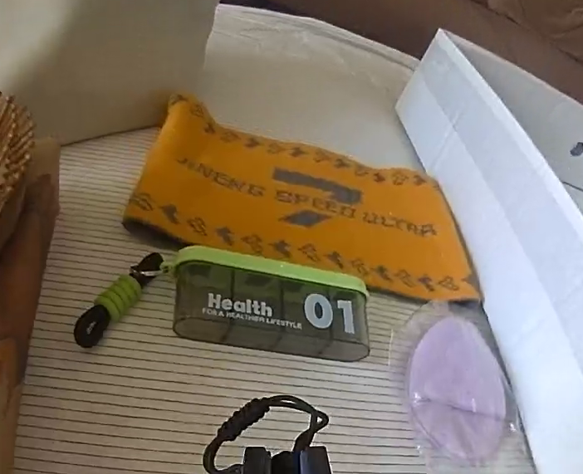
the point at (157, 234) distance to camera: 27.6 centimetres
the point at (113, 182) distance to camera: 29.4 centimetres
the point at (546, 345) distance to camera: 26.1 centimetres
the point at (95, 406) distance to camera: 19.5 centimetres
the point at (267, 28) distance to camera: 55.0 centimetres
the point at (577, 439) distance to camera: 22.2 centimetres
